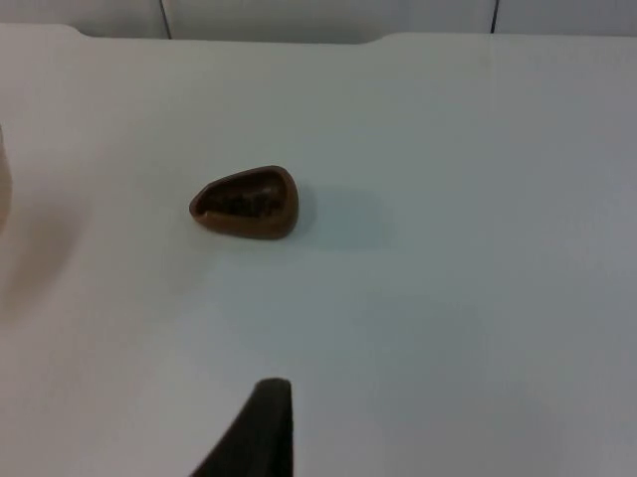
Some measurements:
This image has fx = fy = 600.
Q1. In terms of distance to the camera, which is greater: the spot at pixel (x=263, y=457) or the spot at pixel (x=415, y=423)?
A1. The spot at pixel (x=415, y=423).

